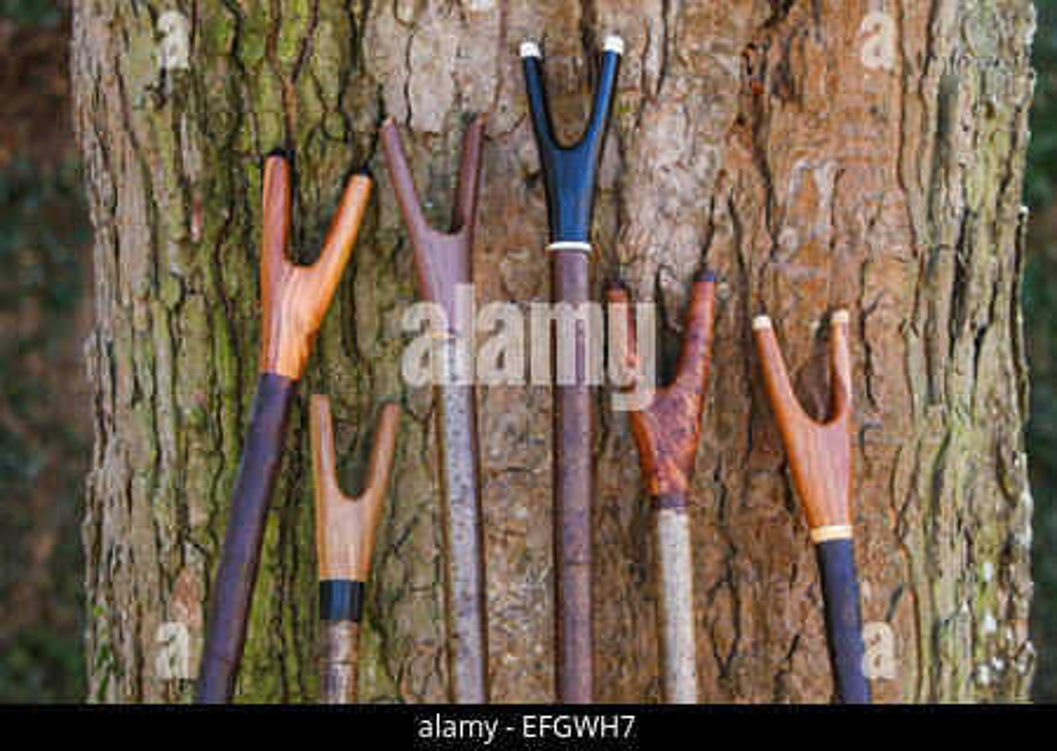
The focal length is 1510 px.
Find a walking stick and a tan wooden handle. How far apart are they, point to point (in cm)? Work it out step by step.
Walking stick: at (574, 395), depth ≈ 95.4 cm
Tan wooden handle: at (299, 282), depth ≈ 96.3 cm
Offset across the image ≈ 19.0 cm
Depth offset = 96.3 − 95.4 = 0.9 cm
Total distance = √(offset across the image² + depth offset²) = √(19.0² + 0.9²) = 19.0 cm
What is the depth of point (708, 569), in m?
1.025
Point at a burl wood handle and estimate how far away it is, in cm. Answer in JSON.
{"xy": [672, 400], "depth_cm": 96.1}
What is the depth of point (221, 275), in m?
1.023
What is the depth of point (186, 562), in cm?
104.1
